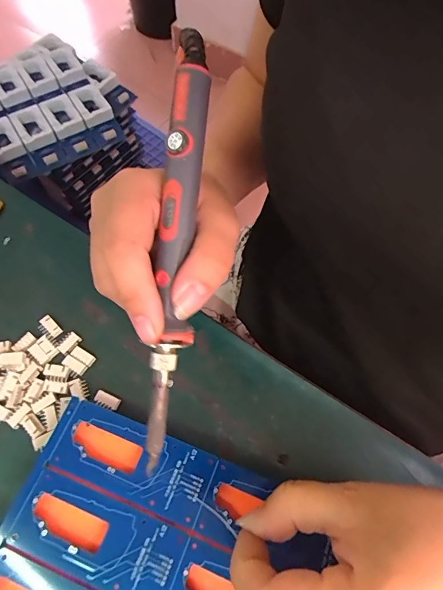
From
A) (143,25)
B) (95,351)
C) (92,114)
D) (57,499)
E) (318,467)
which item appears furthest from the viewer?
(143,25)

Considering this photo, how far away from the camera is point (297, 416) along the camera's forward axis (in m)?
0.26

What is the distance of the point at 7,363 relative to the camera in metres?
0.26

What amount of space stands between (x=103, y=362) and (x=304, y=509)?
0.16 metres

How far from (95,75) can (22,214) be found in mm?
400

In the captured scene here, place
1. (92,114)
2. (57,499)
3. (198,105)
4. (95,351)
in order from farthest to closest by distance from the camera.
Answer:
(92,114)
(95,351)
(57,499)
(198,105)

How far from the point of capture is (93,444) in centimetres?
22.3

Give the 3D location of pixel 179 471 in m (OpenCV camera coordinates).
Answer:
(-0.023, 0.099, 0.217)

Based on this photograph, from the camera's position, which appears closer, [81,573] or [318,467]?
[81,573]

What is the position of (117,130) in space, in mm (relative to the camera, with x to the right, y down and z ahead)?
(-142, -226, 533)

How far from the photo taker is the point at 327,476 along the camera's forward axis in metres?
0.24

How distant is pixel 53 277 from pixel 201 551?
207mm

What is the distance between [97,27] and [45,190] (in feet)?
6.10

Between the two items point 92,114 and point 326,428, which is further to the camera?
point 92,114

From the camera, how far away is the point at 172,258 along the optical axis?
0.18m

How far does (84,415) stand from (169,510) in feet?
0.24

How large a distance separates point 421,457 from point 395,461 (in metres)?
0.02

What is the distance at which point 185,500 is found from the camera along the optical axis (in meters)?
0.21

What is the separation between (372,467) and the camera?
9.53 inches

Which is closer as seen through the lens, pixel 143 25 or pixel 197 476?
pixel 197 476

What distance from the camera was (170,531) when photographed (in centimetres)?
20.6

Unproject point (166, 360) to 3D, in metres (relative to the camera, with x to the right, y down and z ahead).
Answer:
(-0.027, 0.032, 0.189)

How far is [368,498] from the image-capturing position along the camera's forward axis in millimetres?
165
